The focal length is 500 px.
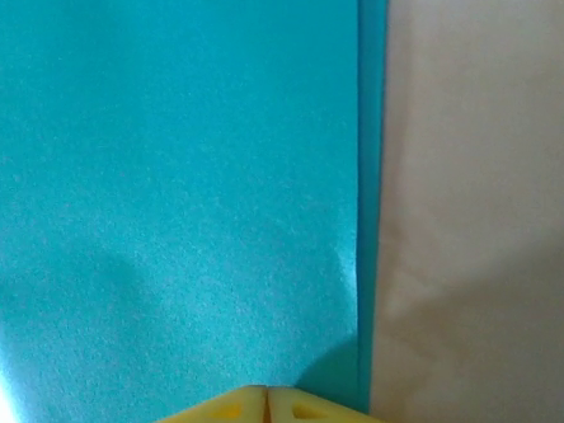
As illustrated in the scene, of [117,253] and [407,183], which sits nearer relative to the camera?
[407,183]

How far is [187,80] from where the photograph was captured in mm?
84

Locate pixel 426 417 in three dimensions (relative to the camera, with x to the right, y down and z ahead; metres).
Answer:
(0.023, 0.033, 0.079)

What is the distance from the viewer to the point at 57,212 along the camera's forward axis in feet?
0.353

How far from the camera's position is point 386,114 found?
7.2 centimetres

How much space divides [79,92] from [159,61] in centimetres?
2.1

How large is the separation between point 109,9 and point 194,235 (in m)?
0.043

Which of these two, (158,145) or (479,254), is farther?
(158,145)

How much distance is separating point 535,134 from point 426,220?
18mm

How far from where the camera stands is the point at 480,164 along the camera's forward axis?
0.068 meters

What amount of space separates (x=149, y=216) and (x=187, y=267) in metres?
0.012

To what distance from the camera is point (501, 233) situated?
0.224 ft

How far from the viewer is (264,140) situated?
0.263ft

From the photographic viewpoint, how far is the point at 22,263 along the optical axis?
0.118 meters

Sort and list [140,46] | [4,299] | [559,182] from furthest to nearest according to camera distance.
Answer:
[4,299] > [140,46] > [559,182]

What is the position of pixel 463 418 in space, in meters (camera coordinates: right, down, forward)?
(0.028, 0.032, 0.077)

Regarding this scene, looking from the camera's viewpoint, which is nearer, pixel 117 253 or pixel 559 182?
pixel 559 182

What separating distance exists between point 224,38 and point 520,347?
6.4 centimetres

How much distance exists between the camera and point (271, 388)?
0.087m

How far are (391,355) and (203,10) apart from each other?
63mm

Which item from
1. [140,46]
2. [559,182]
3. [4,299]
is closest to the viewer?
[559,182]

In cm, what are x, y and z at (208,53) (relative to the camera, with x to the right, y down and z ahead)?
(-1.2, -2.6, 8.1)

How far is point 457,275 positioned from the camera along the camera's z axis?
0.237 ft
